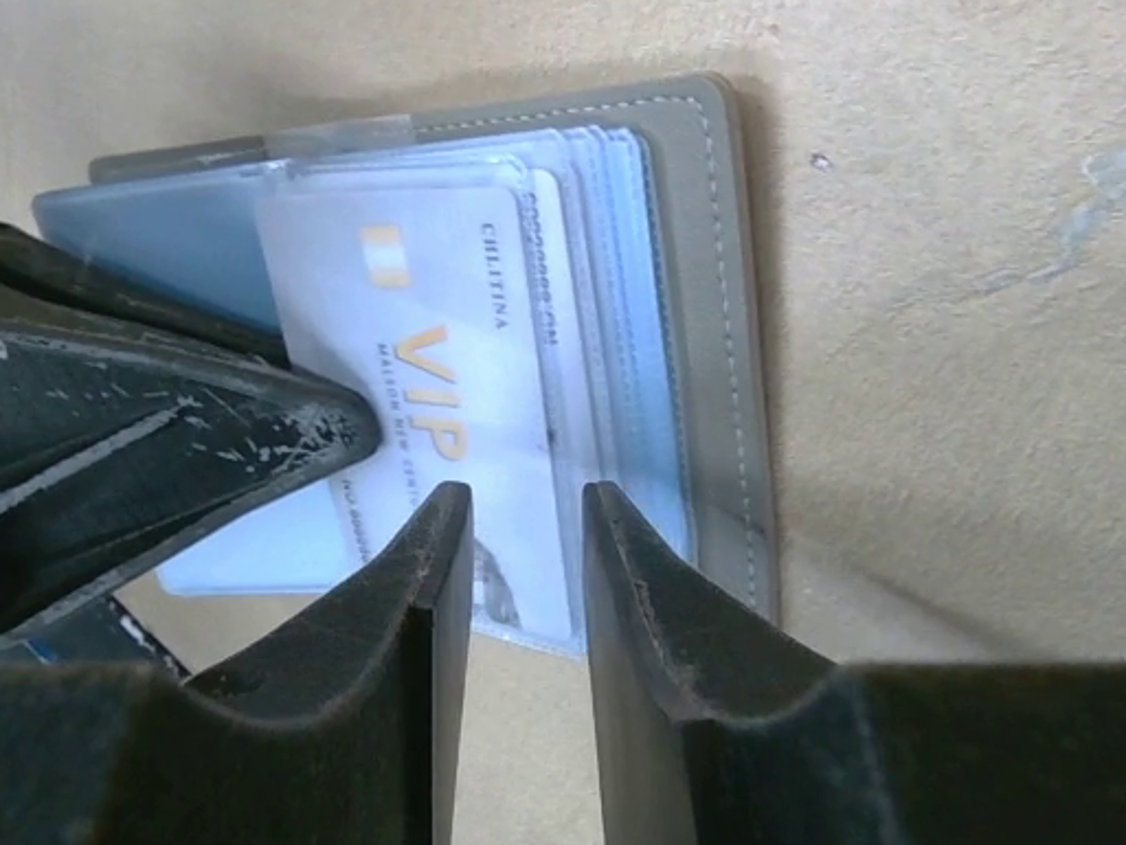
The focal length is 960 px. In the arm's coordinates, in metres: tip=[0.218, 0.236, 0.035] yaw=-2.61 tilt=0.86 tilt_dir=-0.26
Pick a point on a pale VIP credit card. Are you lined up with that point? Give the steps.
Pale VIP credit card: at (391, 262)
Going straight down, the gripper lands at: (581, 469)
Offset right in the picture ≈ -0.037 m
Offset up in the picture ≈ 0.031 m
Picture right, in the arm's axes = (cos(yaw), sin(yaw)) = (cos(-2.61), sin(-2.61)) = (-0.862, -0.507)
Picture up, in the arm's axes = (-sin(yaw), cos(yaw)) = (0.507, -0.862)
Move = offset right × picture right + offset up × picture up = -0.037 × (-0.862, -0.507) + 0.031 × (0.507, -0.862) = (0.048, -0.008) m
Target = tip + move = (0.218, 0.236) + (0.048, -0.008) = (0.266, 0.228) m
Distance to move = √(0.048² + (-0.008)²) = 0.049 m
Lined up (within 0.02 m)? 0.049 ≥ 0.02, so no
